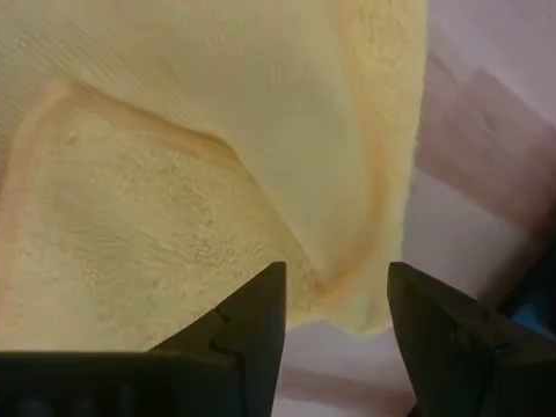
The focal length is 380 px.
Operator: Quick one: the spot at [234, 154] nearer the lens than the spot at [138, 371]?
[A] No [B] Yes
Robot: A
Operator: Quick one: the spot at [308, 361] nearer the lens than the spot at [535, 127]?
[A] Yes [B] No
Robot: B
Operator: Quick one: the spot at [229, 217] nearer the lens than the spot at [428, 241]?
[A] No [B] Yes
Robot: B
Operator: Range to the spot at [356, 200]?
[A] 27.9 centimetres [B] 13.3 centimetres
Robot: B
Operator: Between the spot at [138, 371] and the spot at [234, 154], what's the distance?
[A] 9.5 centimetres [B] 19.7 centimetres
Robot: A
